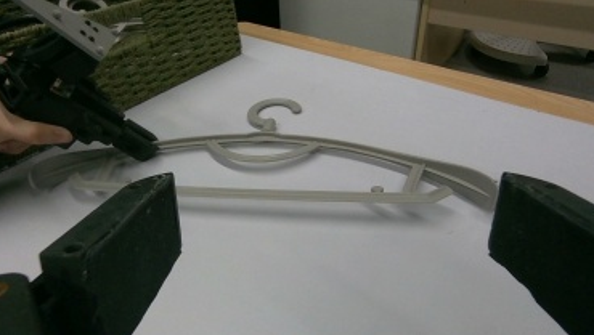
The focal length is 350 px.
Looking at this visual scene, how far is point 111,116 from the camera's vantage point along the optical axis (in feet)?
1.139

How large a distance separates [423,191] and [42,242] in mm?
328

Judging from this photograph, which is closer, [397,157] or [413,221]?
[413,221]

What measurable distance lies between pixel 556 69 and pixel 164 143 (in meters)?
1.933

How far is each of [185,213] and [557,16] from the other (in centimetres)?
140.7

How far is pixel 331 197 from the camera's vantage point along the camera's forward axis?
0.989 feet

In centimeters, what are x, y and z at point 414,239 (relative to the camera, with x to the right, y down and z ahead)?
(9.2, 5.6, 26.9)

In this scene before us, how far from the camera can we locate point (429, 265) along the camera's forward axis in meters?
0.252

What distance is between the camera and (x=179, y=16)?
0.466m

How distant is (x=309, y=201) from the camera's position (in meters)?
0.308

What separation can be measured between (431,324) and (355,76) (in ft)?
1.134

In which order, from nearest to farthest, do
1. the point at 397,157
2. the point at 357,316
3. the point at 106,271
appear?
the point at 106,271
the point at 357,316
the point at 397,157

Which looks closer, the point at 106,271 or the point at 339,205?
the point at 106,271

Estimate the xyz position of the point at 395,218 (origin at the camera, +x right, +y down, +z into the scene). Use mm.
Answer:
(81, 42, 286)

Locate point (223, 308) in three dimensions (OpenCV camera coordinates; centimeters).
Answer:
(-5.0, 9.6, 23.9)

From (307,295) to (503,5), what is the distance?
140.4 centimetres

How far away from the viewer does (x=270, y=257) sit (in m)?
0.268

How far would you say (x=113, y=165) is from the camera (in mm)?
369

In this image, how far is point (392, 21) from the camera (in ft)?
4.853

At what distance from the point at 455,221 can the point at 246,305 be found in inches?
6.85

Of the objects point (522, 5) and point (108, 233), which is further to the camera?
point (522, 5)

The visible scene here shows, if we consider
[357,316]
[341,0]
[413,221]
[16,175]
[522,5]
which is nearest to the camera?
[357,316]

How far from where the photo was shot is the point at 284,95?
1.492 feet
